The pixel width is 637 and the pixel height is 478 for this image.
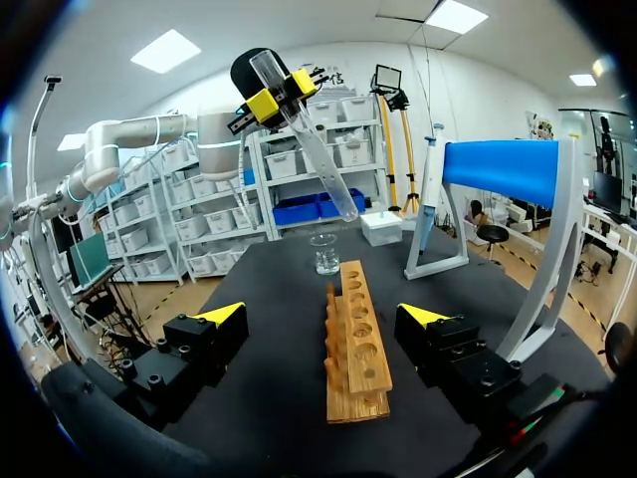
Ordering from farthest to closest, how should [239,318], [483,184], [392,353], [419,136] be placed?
[419,136], [392,353], [483,184], [239,318]

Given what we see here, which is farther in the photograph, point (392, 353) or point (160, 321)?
point (160, 321)

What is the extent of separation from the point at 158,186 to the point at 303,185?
1.94 m

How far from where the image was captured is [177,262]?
7.327 ft

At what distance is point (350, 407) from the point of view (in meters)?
0.17

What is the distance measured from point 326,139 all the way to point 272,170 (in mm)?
572

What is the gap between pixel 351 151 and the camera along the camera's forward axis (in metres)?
1.75

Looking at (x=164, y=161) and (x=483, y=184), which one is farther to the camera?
(x=164, y=161)

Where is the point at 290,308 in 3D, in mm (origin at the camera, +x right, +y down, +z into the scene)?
(-65, 148, 395)

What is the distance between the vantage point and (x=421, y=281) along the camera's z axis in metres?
0.39

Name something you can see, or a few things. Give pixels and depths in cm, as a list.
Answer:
- pipette [429,188]: 30.5 cm

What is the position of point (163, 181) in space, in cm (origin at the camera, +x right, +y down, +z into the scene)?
(-179.6, -58.6, 182.0)

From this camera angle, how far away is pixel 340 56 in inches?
73.31

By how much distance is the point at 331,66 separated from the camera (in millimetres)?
1911

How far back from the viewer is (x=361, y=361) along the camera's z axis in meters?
0.16

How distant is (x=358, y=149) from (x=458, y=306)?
5.545 ft

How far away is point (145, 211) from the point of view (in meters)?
1.87

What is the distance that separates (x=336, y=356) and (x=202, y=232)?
235.8 centimetres
